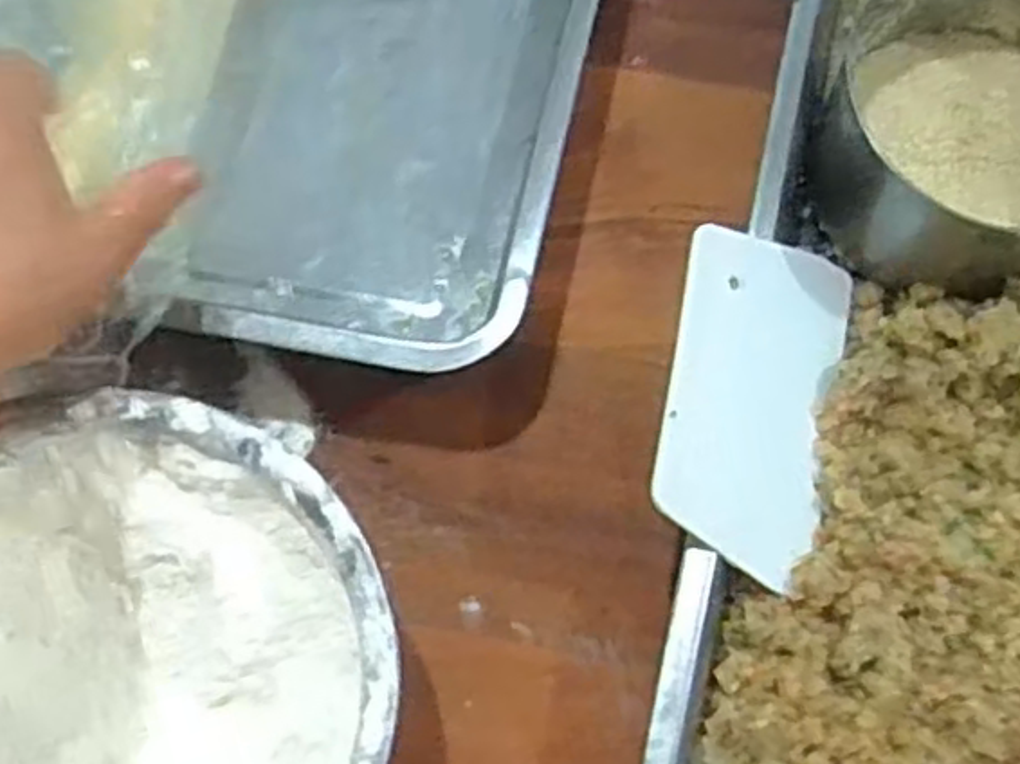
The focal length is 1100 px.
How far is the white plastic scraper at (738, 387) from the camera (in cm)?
45.8
